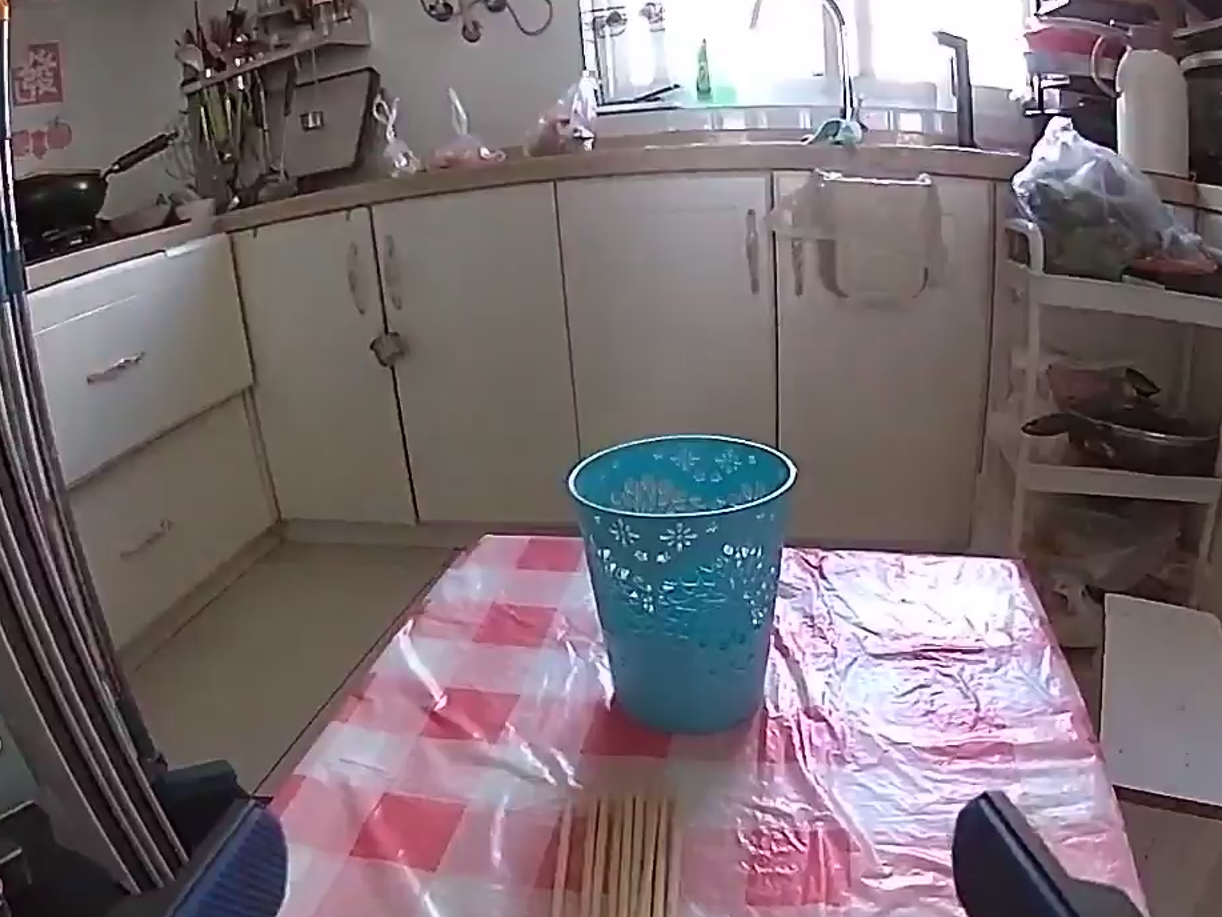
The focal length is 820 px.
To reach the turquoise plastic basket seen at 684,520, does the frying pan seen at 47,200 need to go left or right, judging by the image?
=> Right.
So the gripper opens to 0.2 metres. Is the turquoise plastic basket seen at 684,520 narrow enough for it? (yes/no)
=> Yes.
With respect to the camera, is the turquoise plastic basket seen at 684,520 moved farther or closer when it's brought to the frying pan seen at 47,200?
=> Farther.
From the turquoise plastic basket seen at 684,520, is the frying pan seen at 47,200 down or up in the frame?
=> Up.
